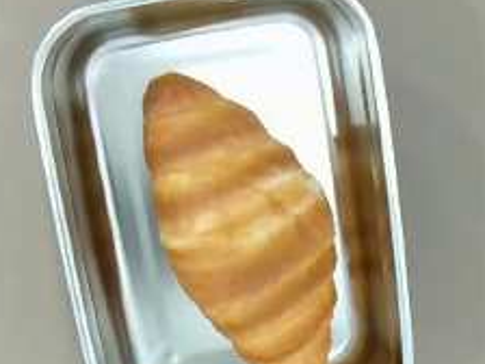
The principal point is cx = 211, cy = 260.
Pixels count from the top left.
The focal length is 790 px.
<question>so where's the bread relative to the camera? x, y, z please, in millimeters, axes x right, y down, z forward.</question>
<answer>(12, -17, 297)</answer>
